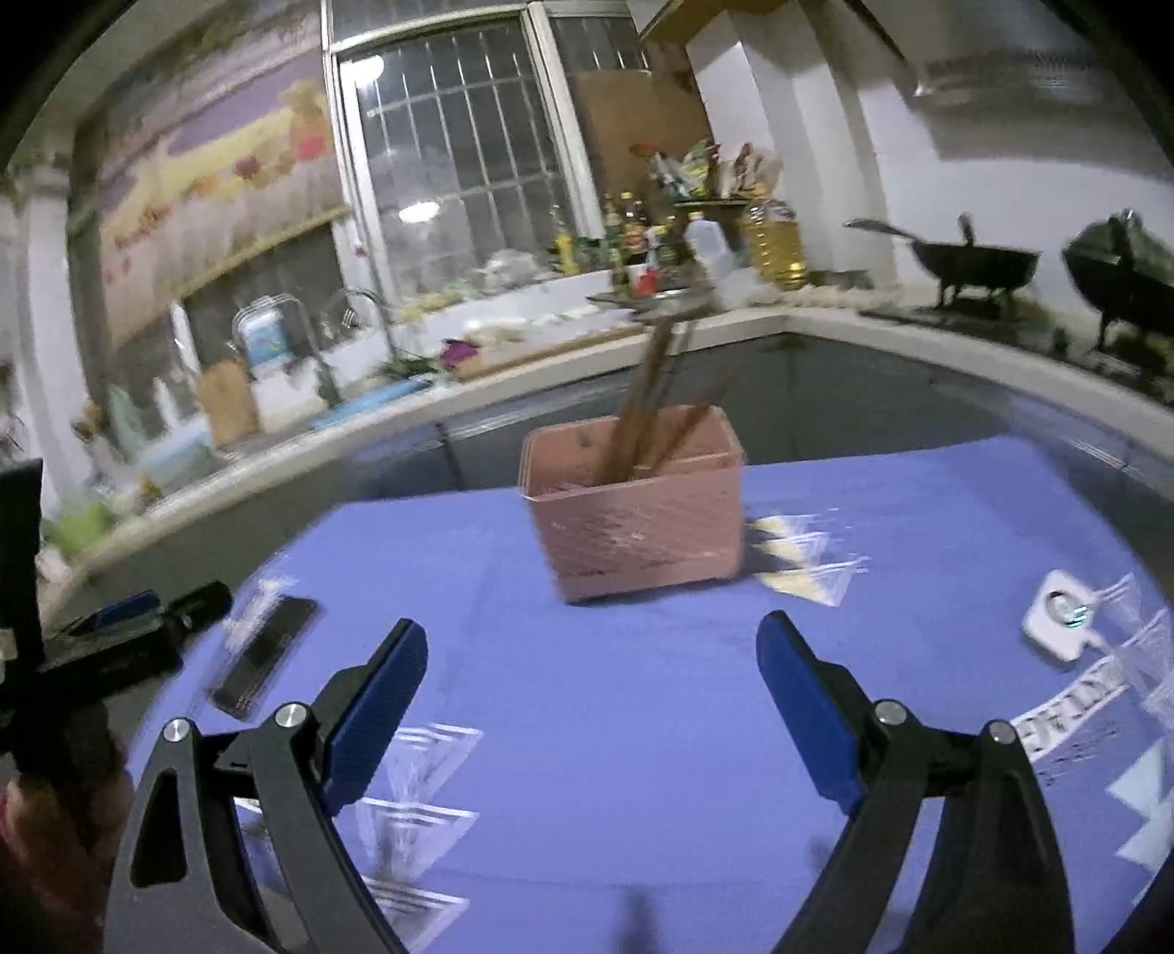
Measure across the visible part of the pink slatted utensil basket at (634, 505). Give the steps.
True span ~ 15.5 cm
Edges: (531, 518), (740, 486)
Span in the image = sqrt((740 - 531)**2 + (518 - 486)**2) = 211 px
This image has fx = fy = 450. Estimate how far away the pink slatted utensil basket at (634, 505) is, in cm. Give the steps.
Depth = focal length * true span / span in the image = 450 * 15.5 / 211 = 33.1 cm
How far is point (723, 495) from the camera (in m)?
0.323
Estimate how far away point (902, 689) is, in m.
0.225
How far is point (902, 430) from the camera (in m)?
0.656
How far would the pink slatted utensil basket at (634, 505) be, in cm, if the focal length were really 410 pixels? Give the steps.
Depth = focal length * true span / span in the image = 410 * 15.5 / 211 = 30.1 cm
